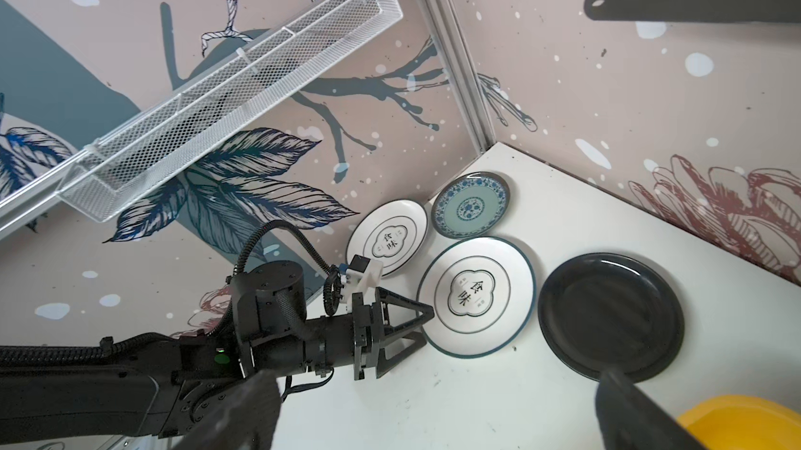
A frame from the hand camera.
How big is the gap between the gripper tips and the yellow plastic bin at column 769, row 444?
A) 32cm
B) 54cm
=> A
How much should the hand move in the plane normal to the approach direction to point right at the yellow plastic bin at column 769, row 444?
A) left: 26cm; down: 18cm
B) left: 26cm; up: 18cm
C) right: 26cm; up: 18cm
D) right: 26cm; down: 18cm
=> D
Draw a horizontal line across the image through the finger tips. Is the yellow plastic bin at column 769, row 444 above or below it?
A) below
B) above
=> A
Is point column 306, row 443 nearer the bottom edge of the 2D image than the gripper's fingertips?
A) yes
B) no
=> A
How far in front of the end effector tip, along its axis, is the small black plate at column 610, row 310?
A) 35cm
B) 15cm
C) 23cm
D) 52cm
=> C
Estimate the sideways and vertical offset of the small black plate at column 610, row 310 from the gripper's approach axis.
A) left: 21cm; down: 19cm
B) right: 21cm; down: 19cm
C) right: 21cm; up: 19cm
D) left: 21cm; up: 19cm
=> B
